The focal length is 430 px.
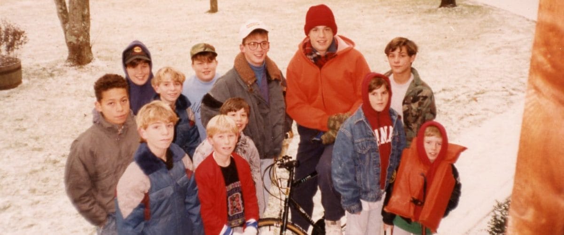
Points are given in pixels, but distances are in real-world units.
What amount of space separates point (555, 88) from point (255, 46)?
10.4ft

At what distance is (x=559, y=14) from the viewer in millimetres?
966

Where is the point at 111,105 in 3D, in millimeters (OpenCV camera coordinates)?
(-1356, -91, 3438)

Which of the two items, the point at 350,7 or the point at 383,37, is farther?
the point at 350,7

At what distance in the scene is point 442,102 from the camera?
8.43 meters

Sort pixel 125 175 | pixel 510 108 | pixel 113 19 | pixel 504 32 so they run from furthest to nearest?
pixel 113 19 → pixel 504 32 → pixel 510 108 → pixel 125 175

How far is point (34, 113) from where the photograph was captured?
8680mm

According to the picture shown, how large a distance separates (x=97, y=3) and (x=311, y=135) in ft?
68.2

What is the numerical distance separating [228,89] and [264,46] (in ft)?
1.72

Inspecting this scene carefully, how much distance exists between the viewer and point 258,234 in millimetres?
3965

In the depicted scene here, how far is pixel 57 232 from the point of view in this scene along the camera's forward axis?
5027mm

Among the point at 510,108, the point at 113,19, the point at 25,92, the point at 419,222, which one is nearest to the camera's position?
the point at 419,222

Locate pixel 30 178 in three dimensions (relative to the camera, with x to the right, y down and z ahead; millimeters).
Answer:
(-3642, 881, 6266)

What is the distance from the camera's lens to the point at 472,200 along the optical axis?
17.0ft

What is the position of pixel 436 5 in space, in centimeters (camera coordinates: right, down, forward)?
(678, -490, 1902)

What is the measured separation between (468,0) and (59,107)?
17.9 meters

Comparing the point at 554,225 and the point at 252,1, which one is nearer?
the point at 554,225

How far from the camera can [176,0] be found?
23312 millimetres

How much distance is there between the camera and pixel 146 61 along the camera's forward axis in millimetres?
4188

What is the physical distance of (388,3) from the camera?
66.9 feet

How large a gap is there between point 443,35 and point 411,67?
10994 mm

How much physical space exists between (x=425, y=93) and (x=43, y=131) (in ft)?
22.7

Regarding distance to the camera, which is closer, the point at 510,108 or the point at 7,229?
the point at 7,229
